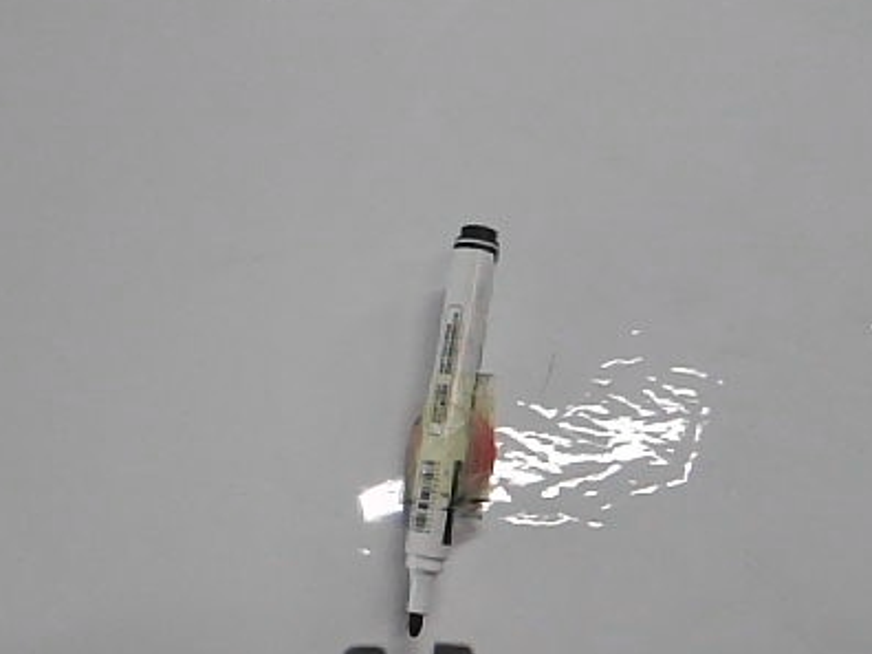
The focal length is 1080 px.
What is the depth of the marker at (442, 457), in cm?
36.0
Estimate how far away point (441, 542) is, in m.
0.355
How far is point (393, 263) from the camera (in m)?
0.386
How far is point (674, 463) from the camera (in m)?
0.385
